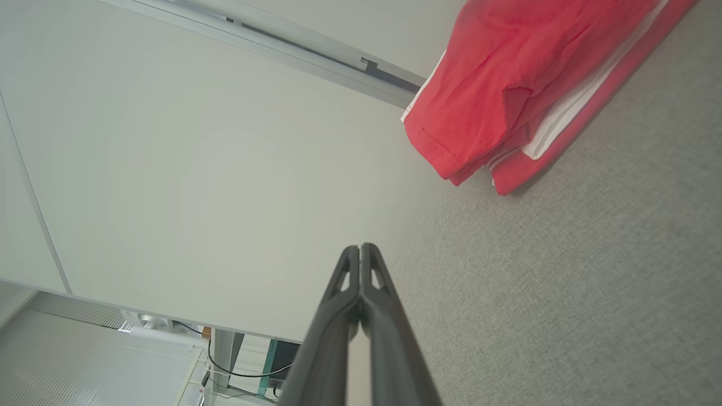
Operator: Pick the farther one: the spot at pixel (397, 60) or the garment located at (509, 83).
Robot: The spot at pixel (397, 60)
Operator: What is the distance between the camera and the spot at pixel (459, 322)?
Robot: 260 mm
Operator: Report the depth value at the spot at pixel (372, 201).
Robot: 787 mm
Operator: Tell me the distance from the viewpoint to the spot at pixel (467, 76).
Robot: 252 mm
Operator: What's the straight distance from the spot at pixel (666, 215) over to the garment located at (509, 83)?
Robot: 122 mm
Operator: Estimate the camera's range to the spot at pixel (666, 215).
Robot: 119 mm
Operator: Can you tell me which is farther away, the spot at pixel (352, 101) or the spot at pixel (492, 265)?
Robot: The spot at pixel (352, 101)
